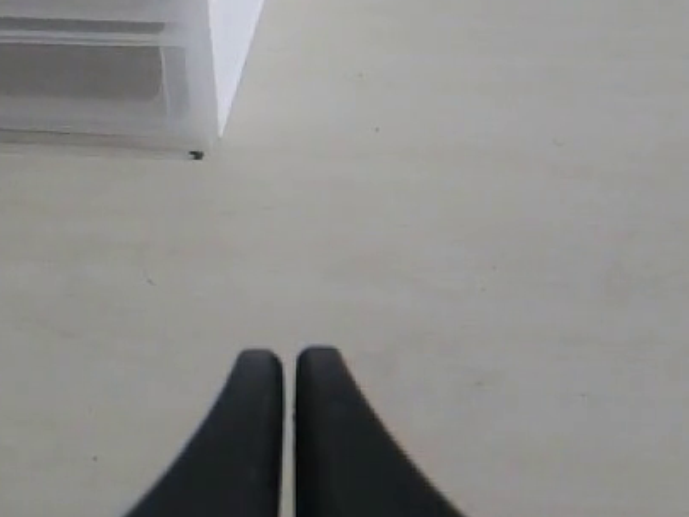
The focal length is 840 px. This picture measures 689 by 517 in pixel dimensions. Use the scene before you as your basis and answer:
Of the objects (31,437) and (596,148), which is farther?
(596,148)

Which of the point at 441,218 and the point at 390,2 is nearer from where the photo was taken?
the point at 441,218

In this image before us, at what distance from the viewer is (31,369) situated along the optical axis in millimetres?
341

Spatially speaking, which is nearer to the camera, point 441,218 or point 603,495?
point 603,495

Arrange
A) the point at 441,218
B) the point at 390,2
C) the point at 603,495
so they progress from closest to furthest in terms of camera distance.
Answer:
the point at 603,495
the point at 441,218
the point at 390,2

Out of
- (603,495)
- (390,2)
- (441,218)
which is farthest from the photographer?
(390,2)

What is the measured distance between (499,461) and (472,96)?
0.858ft

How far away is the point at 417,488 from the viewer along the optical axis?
0.083 m

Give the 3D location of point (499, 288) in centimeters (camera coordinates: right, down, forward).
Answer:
(6.8, 1.3, 38.0)

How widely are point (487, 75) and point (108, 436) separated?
331mm

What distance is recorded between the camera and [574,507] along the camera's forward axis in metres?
0.299

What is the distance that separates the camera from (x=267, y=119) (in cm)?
48.7

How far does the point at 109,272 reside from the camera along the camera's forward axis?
0.385m

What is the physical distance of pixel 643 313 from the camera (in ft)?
1.210

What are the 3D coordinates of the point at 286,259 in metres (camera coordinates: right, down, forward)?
(-0.027, 0.000, 0.393)

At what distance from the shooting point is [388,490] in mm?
82

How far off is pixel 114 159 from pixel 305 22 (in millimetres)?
200

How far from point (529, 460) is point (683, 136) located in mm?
245

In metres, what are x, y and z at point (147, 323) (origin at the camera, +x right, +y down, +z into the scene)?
(-0.085, 0.028, 0.360)

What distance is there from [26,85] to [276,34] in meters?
0.193

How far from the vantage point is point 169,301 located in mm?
371

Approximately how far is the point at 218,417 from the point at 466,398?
24.8 cm

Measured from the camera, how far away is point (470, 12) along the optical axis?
0.599m
